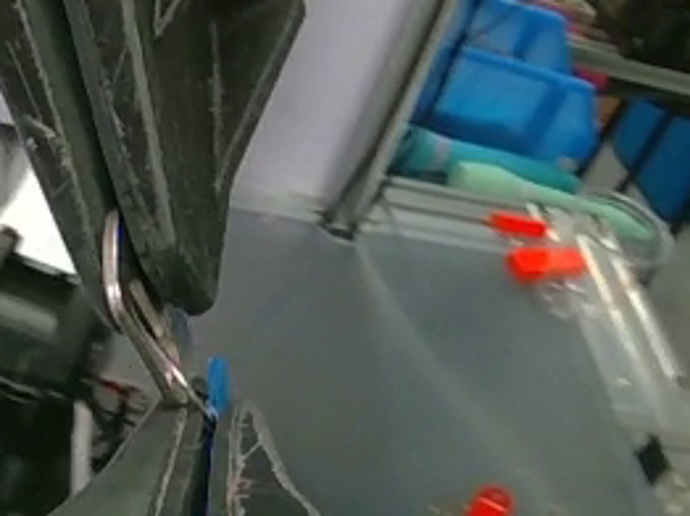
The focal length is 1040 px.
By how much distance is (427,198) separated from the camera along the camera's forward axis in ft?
3.134

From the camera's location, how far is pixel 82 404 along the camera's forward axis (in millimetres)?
648

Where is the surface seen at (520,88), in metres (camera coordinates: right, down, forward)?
(0.173, -0.169, 1.066)

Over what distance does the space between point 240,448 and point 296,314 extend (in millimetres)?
664

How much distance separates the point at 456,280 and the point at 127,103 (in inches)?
30.30

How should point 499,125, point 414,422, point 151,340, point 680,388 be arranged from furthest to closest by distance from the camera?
1. point 499,125
2. point 680,388
3. point 414,422
4. point 151,340

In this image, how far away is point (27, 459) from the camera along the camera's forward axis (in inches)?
23.36

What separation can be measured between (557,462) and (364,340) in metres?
0.165

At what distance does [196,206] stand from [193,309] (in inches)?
0.58

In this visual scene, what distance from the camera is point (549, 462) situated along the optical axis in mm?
761

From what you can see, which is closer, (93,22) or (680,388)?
(93,22)

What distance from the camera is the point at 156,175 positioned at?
0.126m

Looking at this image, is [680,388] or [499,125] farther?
[499,125]

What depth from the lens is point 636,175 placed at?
223.2 centimetres

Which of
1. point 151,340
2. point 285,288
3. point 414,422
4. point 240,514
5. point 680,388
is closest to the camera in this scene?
point 240,514

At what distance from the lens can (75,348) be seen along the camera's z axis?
51.6 centimetres

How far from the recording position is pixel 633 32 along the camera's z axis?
1.398 meters

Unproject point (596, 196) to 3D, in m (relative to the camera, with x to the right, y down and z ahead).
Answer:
(0.250, -0.061, 1.069)

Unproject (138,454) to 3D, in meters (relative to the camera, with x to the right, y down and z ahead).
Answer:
(-0.023, 0.022, 0.114)

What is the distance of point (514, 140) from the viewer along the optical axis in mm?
1094

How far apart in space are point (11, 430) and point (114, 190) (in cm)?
51.2

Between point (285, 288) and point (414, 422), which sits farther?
point (285, 288)

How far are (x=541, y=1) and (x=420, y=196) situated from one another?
56.4cm
